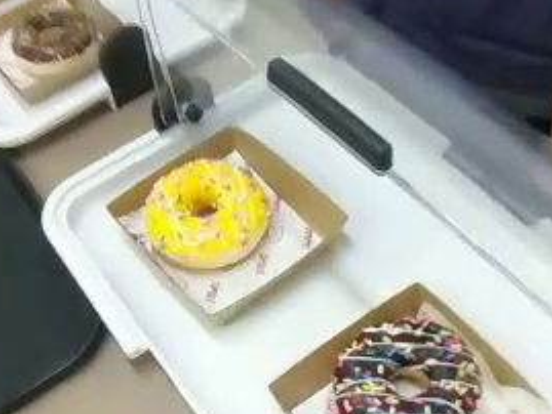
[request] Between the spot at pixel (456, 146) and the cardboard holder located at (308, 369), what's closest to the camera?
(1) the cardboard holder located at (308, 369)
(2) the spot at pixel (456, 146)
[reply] 2
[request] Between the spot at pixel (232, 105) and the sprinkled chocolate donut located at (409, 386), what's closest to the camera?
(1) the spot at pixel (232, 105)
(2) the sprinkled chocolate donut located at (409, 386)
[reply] 2
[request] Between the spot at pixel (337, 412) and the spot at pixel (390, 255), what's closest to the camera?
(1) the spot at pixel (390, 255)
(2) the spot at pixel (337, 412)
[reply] 2
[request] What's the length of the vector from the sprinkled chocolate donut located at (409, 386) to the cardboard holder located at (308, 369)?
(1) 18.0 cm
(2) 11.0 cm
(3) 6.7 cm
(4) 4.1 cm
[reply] 3
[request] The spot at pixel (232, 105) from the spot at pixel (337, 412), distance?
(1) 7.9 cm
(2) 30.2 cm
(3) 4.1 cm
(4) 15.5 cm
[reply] 2
